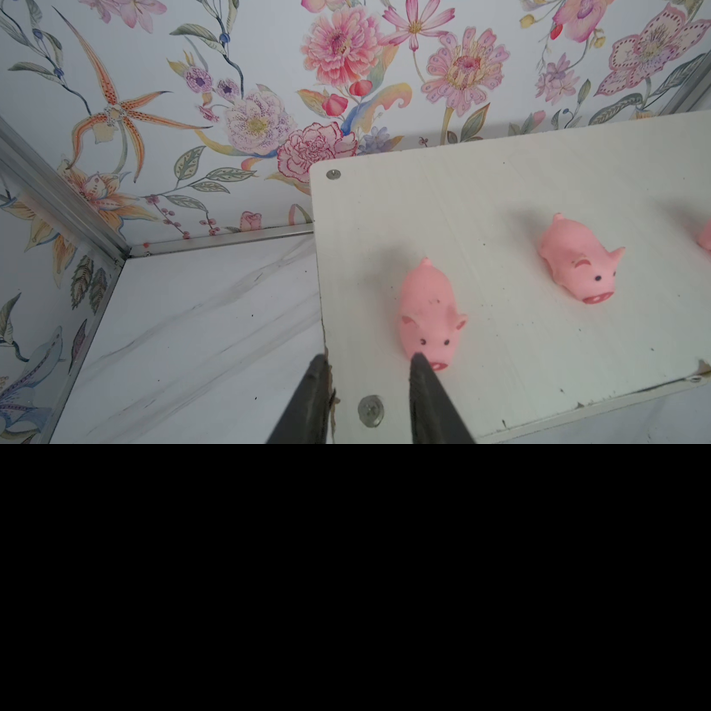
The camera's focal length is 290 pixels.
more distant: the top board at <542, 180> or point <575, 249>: The top board at <542, 180>
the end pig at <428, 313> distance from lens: 141 millimeters
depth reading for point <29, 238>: 493 millimeters
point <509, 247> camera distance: 194 millimeters
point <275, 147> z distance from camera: 540 millimeters
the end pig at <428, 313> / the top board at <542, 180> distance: 168 millimeters
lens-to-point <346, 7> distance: 393 millimeters
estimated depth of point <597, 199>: 217 millimeters
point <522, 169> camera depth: 241 millimeters
